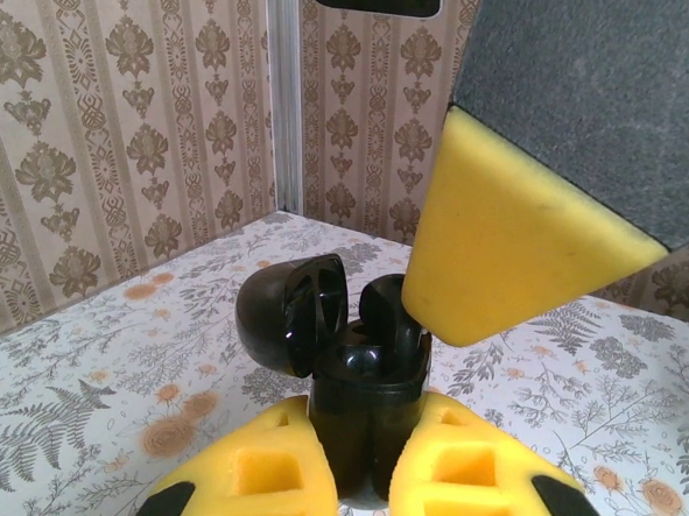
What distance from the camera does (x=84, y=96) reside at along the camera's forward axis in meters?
0.567

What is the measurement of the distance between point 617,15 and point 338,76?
2.580 ft

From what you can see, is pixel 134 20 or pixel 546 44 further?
pixel 134 20

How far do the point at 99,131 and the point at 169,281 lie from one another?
0.710 ft

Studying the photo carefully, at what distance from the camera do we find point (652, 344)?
1.730ft

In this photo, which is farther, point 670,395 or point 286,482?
point 670,395

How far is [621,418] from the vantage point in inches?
16.71

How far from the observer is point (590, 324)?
0.562 meters

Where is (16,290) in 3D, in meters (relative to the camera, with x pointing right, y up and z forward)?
(-0.400, -0.040, 0.558)

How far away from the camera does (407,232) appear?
829 millimetres

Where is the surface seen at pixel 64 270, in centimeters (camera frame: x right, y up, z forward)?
(-36.9, -1.7, 60.1)

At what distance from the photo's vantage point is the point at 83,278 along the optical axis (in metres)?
0.625

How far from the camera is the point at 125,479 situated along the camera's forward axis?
0.361 metres

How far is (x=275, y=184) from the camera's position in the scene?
917mm

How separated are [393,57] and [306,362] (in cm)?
72.9

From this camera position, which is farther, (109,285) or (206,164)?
(206,164)

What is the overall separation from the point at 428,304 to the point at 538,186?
0.031m
